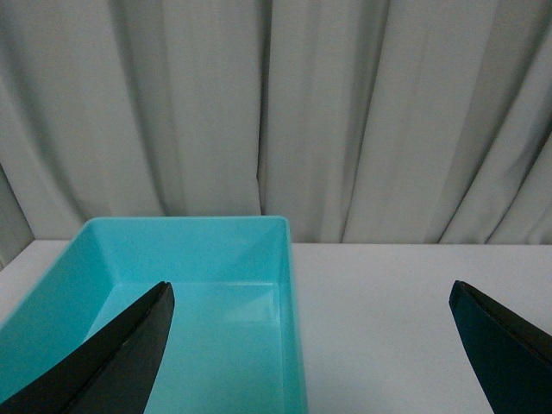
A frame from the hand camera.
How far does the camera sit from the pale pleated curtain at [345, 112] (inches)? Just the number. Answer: 17
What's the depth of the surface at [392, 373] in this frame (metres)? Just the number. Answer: 0.35
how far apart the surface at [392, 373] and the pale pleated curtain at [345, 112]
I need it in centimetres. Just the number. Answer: 30
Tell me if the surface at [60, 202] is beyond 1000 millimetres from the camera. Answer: nope
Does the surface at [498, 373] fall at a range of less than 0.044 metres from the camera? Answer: nope
